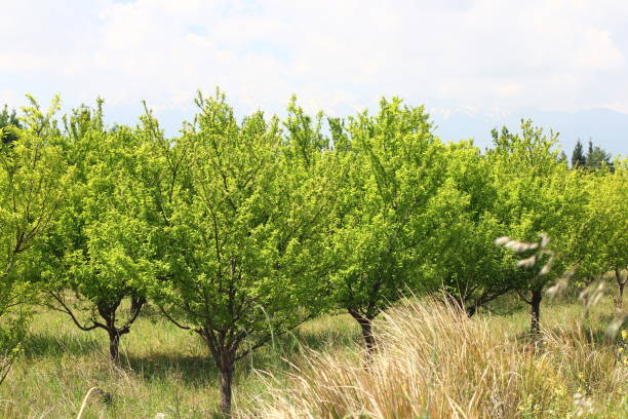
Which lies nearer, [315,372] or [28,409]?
[315,372]

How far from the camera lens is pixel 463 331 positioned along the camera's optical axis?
18.5 ft

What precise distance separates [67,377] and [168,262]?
602cm

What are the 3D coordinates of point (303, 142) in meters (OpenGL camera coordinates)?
(-0.33, 2.05, -14.92)

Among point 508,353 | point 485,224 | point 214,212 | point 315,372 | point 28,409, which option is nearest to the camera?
point 315,372

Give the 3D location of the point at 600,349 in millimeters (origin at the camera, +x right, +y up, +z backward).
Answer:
(4312, -2106, -7367)

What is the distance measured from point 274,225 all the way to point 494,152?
1449cm

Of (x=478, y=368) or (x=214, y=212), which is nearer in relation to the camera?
(x=478, y=368)

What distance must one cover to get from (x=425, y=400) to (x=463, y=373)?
1011 millimetres

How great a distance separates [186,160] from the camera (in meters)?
9.37

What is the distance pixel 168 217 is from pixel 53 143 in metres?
6.93

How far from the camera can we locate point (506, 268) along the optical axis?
44.9 feet

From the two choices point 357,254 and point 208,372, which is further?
point 208,372

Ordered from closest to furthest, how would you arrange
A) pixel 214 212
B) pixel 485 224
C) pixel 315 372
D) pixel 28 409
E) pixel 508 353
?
pixel 315 372, pixel 508 353, pixel 214 212, pixel 28 409, pixel 485 224

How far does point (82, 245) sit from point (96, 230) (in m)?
2.07

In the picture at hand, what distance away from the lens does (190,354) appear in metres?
15.9

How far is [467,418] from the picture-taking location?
12.1ft

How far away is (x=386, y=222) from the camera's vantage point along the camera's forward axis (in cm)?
1024

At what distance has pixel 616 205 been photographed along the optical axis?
55.7 ft

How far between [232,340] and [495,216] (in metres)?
7.92

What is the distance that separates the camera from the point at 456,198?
35.5 feet

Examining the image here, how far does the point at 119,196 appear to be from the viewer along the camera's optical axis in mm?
8922

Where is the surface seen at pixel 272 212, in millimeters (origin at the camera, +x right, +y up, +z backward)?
(-730, -45, -8609)
